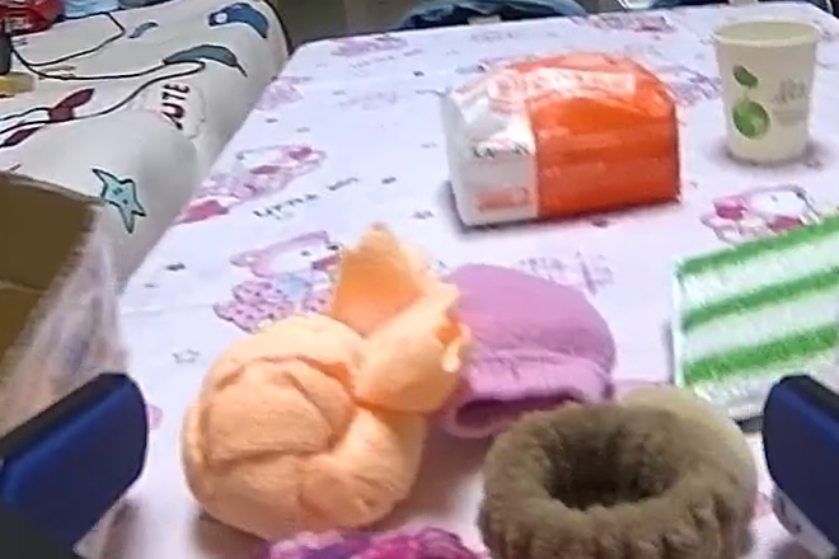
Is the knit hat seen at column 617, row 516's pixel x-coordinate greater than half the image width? yes
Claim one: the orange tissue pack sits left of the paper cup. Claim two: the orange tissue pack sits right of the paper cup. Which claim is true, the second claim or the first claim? the first claim
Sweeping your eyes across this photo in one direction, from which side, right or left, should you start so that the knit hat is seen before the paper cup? left
